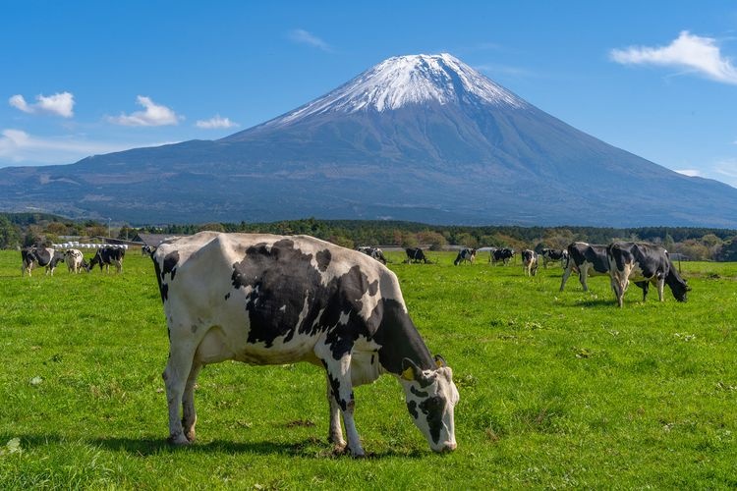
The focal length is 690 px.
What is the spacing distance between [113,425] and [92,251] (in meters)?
72.5

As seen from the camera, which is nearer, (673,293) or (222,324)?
(222,324)

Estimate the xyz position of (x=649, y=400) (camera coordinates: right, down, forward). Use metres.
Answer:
(4.28, 2.36, 10.55)

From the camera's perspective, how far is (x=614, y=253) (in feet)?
75.5

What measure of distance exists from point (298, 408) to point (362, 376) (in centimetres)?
211

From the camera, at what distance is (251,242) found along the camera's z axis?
885cm

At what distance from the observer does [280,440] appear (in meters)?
8.83

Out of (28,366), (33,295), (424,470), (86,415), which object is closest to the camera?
(424,470)

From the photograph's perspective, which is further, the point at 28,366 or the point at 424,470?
the point at 28,366

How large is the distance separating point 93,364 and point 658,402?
381 inches

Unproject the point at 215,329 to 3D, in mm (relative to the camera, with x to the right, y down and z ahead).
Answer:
(-1897, 1043, 8578)

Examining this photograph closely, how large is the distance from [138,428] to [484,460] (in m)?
4.66

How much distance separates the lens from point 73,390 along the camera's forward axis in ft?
35.2

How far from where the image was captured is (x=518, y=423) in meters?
9.59

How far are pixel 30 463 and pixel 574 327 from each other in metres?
13.5

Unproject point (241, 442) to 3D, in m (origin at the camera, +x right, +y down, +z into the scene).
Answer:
(-1.60, 2.48, 8.68)

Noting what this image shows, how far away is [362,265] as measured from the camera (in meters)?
9.05

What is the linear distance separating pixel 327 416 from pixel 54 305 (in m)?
12.5

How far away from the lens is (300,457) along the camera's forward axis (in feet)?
26.4

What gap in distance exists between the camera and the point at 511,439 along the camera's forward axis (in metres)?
8.87

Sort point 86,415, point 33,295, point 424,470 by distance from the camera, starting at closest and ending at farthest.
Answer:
point 424,470, point 86,415, point 33,295

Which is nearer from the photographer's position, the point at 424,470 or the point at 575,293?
the point at 424,470

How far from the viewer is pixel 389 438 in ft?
29.8
